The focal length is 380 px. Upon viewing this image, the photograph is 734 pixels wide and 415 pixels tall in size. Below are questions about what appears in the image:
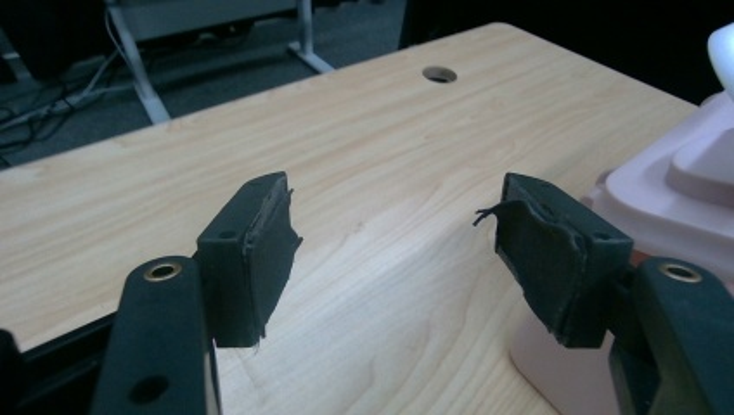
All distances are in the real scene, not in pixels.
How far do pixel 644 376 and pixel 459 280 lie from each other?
23.8 cm

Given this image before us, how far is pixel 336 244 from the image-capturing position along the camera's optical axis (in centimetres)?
31.6

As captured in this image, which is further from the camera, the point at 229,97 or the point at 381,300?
the point at 229,97

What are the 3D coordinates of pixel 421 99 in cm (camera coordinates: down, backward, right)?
(-13.9, -48.1, 6.9)

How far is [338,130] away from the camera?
1.390 ft

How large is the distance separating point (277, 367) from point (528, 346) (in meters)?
0.161

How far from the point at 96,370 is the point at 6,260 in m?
0.320

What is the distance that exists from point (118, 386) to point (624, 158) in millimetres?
502

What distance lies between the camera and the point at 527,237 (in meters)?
0.089

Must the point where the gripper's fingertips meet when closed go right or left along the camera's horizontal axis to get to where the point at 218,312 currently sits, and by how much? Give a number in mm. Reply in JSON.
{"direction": "left", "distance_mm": 41}

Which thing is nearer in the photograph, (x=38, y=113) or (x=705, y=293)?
(x=705, y=293)

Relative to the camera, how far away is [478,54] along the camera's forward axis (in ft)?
1.913

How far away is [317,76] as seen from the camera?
50.3cm

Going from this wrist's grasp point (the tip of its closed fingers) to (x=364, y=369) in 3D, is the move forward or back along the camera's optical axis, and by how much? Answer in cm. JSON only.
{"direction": "forward", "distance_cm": 13.6}

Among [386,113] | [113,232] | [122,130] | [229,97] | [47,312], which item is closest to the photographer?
[47,312]

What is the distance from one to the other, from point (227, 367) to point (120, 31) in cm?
149.8

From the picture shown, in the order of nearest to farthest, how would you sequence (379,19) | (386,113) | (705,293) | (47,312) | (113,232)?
1. (705,293)
2. (47,312)
3. (113,232)
4. (386,113)
5. (379,19)

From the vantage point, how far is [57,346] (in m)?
0.063

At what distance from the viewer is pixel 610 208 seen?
0.547ft

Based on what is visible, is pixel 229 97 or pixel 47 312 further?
pixel 229 97

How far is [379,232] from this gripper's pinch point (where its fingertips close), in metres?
0.217

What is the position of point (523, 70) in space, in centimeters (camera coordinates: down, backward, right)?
(-20.5, -55.6, 23.3)

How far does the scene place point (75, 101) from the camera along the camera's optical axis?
4.933ft

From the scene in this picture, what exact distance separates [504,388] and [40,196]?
1.345 ft

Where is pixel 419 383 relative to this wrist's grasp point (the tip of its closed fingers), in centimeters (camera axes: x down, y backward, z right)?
(11.2, -13.2, 2.4)

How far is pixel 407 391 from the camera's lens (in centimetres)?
23.9

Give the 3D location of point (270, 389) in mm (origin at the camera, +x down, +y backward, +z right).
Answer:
(114, -235, -60)
